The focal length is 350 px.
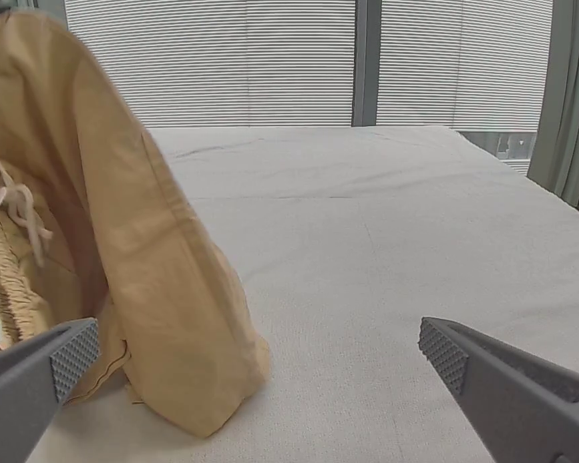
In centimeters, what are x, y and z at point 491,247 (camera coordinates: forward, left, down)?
(62.0, -38.2, 4.4)

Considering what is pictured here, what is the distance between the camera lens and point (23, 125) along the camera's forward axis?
222mm

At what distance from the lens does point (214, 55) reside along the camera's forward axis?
4.321 feet

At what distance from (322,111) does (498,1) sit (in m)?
0.96

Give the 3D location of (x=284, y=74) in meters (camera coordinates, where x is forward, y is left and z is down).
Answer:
(1.393, 0.017, -0.674)

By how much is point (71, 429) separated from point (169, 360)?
0.17 meters

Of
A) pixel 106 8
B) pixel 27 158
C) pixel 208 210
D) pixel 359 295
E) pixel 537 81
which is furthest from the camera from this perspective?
pixel 537 81

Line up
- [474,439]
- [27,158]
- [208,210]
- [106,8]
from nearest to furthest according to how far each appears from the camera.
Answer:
1. [27,158]
2. [474,439]
3. [208,210]
4. [106,8]

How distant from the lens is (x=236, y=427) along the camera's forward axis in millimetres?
347

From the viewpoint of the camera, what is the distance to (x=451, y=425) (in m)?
0.34

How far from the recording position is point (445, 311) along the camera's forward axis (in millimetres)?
484

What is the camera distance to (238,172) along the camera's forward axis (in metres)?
0.93

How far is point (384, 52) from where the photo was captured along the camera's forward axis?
4.229ft

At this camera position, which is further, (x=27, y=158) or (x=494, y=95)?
(x=494, y=95)

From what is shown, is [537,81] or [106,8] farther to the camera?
[537,81]

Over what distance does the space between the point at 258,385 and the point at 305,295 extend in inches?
7.26

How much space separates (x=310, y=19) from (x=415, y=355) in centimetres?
135.9

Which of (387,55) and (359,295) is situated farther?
(387,55)

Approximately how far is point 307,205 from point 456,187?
410 mm

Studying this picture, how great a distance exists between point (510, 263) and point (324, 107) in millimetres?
1125

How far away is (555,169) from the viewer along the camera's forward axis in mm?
1452

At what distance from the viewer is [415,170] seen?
962 mm

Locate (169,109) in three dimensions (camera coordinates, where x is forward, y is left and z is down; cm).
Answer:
(140.2, 53.4, -52.9)
